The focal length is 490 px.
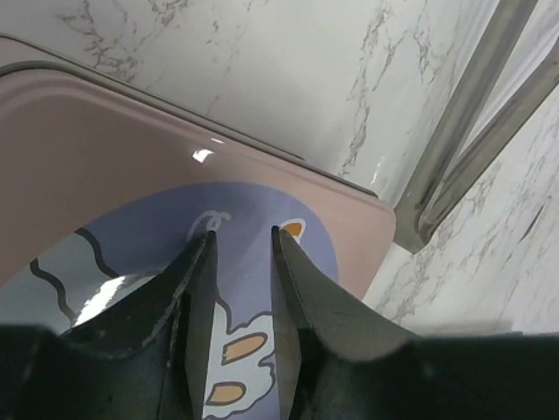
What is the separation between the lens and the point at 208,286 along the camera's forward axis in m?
0.142

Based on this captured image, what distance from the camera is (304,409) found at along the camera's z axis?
9.5 centimetres

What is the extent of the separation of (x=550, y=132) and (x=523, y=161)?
0.047 metres

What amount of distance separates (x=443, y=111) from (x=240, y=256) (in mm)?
217

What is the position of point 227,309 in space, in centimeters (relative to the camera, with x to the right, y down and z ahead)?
(-1.8, 3.4, 17.2)

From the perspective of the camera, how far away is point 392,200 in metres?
0.331

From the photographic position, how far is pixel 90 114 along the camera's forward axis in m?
0.109

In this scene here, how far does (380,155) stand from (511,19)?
111 mm

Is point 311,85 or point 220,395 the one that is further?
point 311,85

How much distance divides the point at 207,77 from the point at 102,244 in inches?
3.74

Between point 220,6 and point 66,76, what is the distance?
3.83 inches

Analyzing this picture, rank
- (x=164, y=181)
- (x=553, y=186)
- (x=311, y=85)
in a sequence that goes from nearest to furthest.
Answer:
(x=164, y=181), (x=311, y=85), (x=553, y=186)

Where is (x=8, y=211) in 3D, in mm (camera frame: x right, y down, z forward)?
(-61, 0, 106)

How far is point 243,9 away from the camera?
19.2 cm

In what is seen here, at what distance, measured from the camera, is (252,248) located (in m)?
0.166

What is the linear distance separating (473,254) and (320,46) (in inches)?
12.17

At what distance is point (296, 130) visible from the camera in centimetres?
24.3

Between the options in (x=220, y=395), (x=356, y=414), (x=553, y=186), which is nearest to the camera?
(x=356, y=414)

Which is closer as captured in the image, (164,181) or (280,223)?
(164,181)

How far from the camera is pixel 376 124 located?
283 millimetres

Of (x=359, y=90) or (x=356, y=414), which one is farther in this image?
(x=359, y=90)

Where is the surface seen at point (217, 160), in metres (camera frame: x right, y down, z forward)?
(-0.018, -0.014, 0.140)

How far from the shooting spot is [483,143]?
354 millimetres
